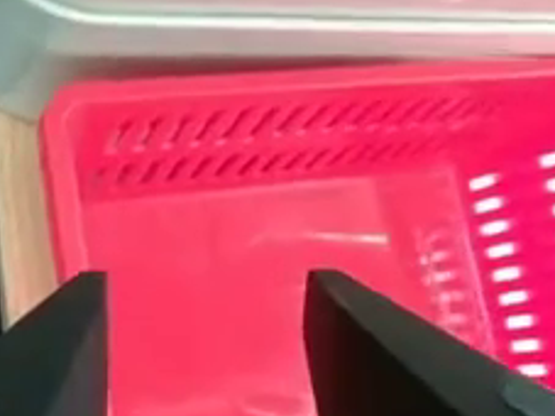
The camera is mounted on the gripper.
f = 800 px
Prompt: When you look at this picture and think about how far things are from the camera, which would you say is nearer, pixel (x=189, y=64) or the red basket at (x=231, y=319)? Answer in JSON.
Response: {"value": "pixel (x=189, y=64)"}

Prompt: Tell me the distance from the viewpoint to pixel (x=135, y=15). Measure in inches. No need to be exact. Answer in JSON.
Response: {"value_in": 6}

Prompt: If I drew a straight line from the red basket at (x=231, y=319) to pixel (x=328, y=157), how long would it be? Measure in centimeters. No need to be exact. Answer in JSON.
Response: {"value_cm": 5}

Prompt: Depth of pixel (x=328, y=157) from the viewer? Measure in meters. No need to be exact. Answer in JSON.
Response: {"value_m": 0.23}

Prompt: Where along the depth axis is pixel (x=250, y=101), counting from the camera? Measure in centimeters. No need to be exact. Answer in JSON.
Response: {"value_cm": 17}

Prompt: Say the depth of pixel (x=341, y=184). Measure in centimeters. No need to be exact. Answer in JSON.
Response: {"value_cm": 26}

